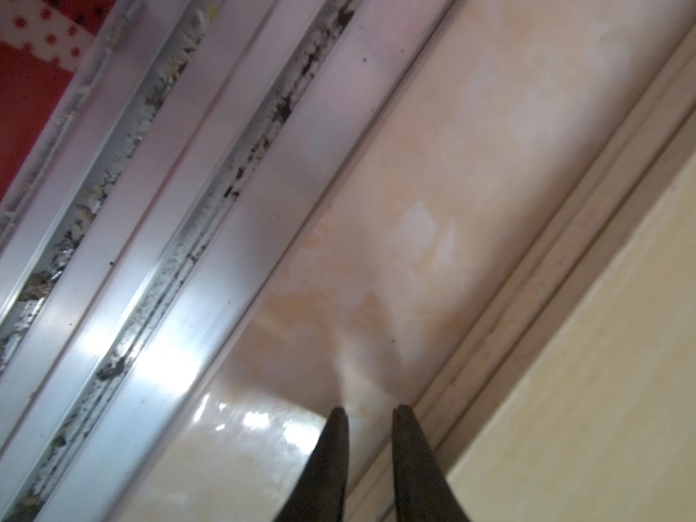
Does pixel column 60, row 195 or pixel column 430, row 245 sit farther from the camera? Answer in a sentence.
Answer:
Given pixel column 60, row 195 and pixel column 430, row 245, the farther one from the lens is pixel column 60, row 195.
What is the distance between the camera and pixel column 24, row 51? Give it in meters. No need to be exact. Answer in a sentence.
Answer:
Pixel column 24, row 51 has a depth from the camera of 0.09 m.
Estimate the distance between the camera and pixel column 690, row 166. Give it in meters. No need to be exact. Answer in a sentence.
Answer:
The camera is separated from pixel column 690, row 166 by 0.08 m.
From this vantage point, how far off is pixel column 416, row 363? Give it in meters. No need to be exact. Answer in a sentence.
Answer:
As far as I can tell, pixel column 416, row 363 is 0.10 m from the camera.
